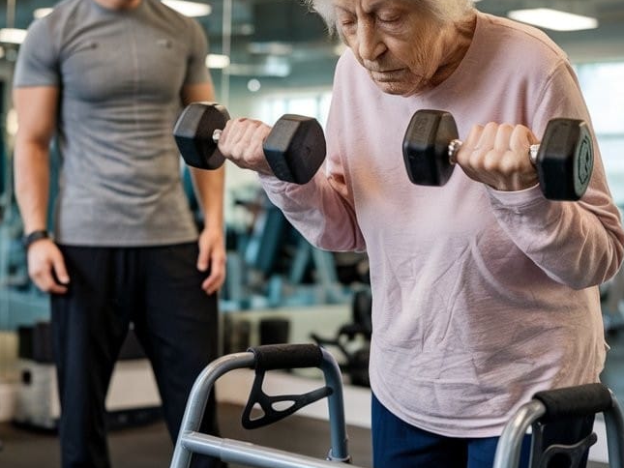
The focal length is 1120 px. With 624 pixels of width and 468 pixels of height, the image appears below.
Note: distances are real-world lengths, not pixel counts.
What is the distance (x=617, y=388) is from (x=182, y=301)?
95.3 inches

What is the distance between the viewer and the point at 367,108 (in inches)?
53.5

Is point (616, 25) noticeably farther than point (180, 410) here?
Yes

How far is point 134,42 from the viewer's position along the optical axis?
2.39m

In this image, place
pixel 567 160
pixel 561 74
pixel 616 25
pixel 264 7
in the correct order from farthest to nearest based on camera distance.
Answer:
pixel 264 7 > pixel 616 25 > pixel 561 74 > pixel 567 160

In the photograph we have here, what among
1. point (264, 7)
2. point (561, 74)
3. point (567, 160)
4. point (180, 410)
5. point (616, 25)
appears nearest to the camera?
point (567, 160)

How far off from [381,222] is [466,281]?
0.45ft

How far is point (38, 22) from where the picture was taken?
2.37 m

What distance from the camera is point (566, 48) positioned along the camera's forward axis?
159 inches

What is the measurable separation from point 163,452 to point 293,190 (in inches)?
106

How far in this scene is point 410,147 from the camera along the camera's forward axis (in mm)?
1109

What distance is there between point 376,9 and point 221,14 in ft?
12.3

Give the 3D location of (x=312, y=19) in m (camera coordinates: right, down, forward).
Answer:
(0.00, -0.91, 4.76)

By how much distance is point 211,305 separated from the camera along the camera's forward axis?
2.45 meters

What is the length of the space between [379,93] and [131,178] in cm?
114

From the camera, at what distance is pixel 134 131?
2397 millimetres

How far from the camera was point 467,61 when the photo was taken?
1.26 metres

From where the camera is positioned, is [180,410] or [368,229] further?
[180,410]

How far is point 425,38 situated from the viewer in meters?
1.21

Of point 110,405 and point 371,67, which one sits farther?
point 110,405

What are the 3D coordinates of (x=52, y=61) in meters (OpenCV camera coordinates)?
(-0.55, -0.37, 2.36)

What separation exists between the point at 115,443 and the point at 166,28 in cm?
197

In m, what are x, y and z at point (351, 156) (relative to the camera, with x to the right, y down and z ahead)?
(0.05, -0.10, 1.37)
